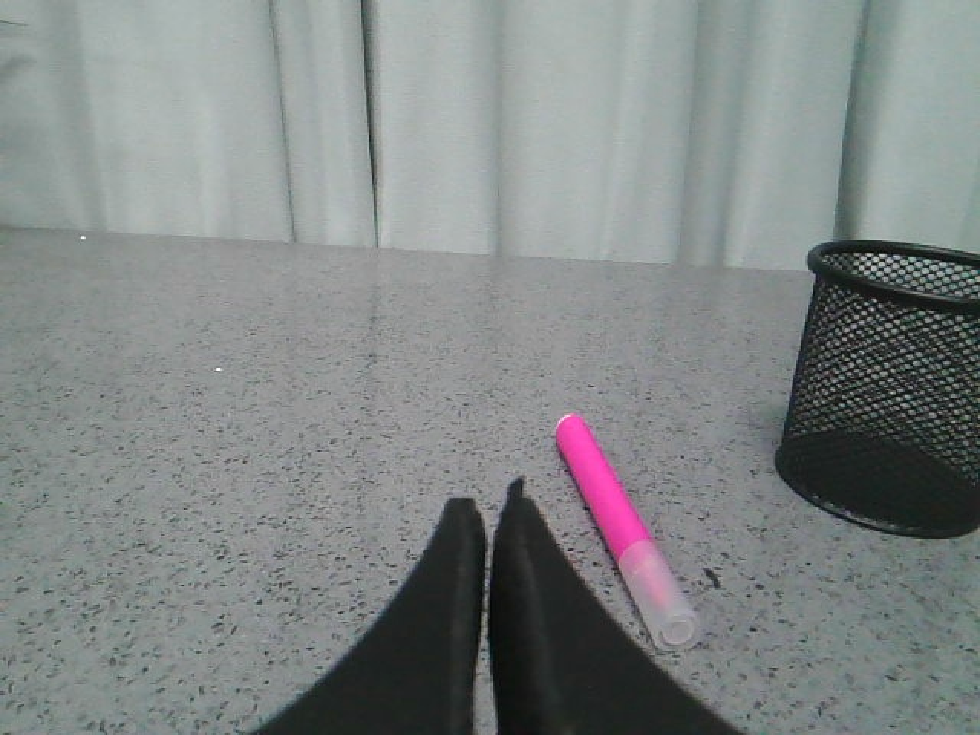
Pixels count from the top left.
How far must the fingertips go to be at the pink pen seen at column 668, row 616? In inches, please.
5.4 in
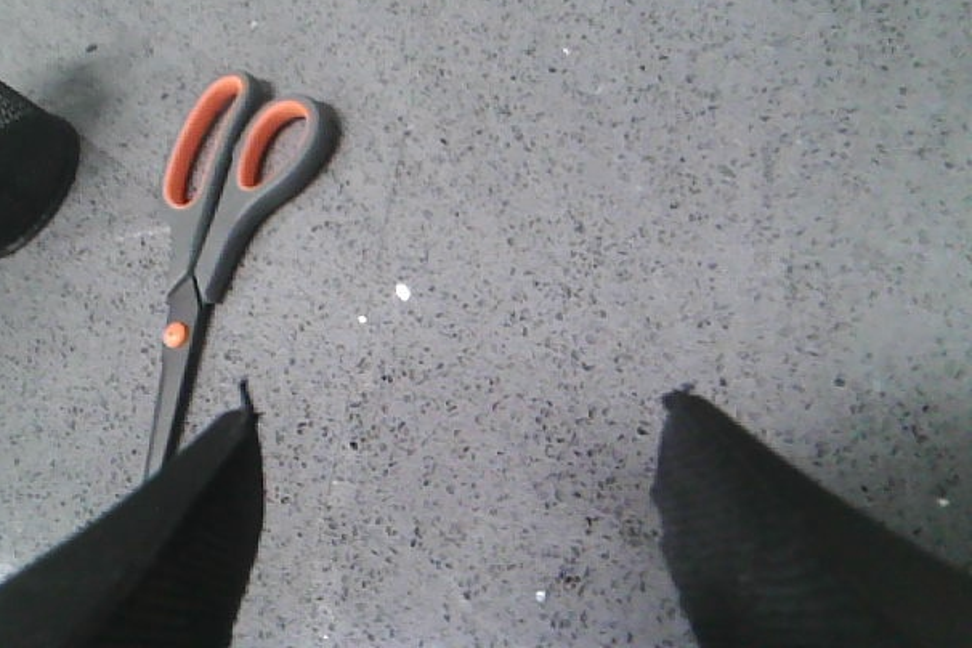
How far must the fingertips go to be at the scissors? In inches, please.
9.1 in
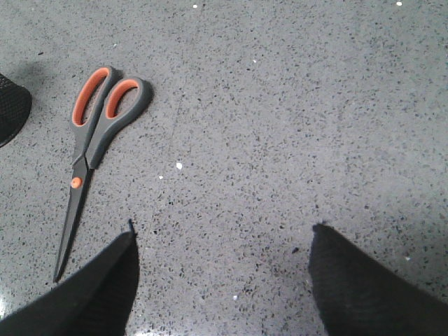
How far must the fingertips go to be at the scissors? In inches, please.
9.2 in
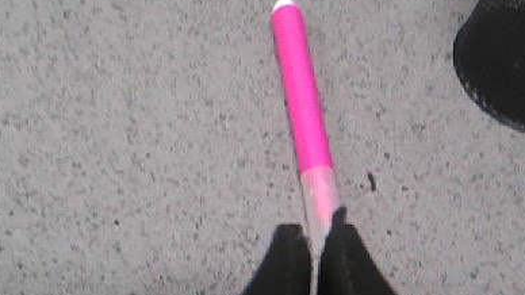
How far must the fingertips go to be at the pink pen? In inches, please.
8.7 in
